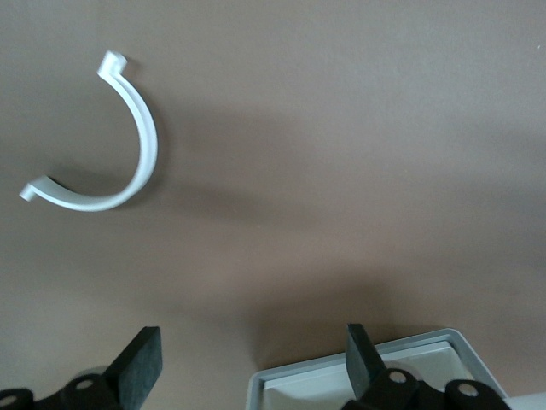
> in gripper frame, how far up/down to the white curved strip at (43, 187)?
68 millimetres up.
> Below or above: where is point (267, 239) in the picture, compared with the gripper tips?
Above.
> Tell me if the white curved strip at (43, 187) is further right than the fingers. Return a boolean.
False
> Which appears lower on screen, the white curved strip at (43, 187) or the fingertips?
The fingertips.
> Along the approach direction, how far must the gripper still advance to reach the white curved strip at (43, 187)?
~205 millimetres.
